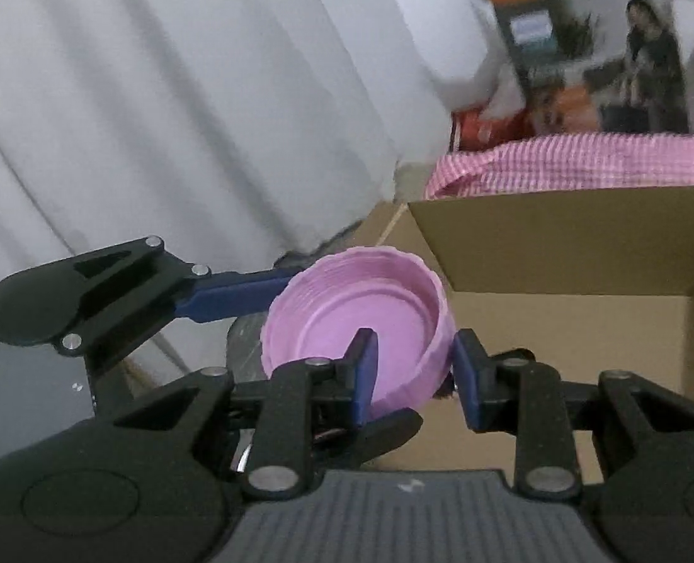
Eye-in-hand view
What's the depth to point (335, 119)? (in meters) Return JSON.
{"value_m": 1.401}

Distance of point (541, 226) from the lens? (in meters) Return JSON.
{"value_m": 0.336}

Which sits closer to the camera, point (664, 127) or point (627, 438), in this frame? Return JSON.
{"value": "point (627, 438)"}

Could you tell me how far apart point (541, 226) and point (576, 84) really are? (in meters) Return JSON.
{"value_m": 0.902}

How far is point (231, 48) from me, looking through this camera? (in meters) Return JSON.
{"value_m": 1.180}

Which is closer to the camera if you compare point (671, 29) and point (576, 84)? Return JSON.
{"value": "point (671, 29)"}

